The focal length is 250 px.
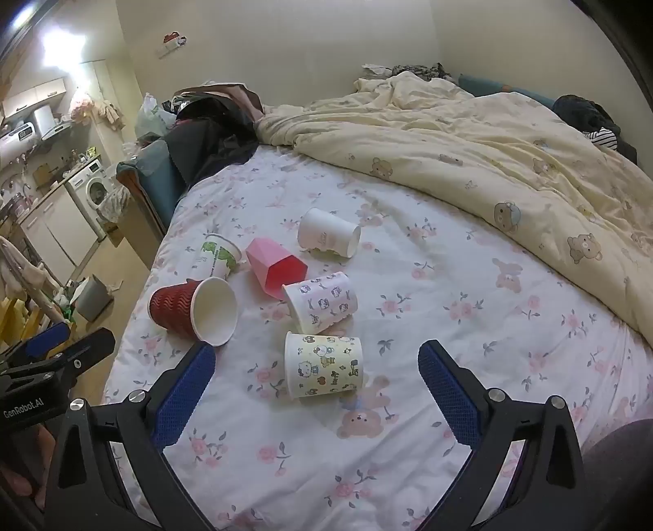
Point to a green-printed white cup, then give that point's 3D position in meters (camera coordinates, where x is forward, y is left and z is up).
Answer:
(218, 255), at (0.363, 0.149, 0.024)

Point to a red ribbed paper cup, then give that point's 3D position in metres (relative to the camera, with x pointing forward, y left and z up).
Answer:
(192, 313), at (0.257, 0.140, -0.047)

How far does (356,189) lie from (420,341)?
37.5 cm

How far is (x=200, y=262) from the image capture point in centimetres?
35.3

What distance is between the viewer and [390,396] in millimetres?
228

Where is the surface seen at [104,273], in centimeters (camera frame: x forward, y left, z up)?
(145.8, 166.7, -1.3)

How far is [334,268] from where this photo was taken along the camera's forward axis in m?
0.374

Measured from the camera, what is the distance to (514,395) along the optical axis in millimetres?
178

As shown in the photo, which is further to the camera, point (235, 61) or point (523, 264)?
point (235, 61)

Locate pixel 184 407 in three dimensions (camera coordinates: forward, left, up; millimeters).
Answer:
(75, 50, -51)

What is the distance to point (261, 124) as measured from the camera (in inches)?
35.11

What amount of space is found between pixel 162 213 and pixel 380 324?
597 millimetres

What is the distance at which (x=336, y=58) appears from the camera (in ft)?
3.770

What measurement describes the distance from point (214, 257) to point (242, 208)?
0.232 m

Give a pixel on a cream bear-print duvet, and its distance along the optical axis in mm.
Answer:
[469, 155], 438 mm

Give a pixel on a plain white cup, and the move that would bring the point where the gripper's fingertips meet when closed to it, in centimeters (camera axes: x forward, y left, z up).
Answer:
(328,233), offset (23.7, -1.7, 9.2)

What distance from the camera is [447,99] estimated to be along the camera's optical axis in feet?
2.434

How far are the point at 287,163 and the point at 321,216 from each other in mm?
423

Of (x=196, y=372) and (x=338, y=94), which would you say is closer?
(x=196, y=372)

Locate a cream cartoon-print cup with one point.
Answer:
(324, 364)

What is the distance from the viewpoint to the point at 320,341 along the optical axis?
0.756 ft

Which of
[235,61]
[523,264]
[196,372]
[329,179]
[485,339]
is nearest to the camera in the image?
[196,372]

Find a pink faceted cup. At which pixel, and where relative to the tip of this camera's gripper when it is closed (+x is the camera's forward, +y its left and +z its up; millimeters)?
[275, 268], offset (190, 53, 41)
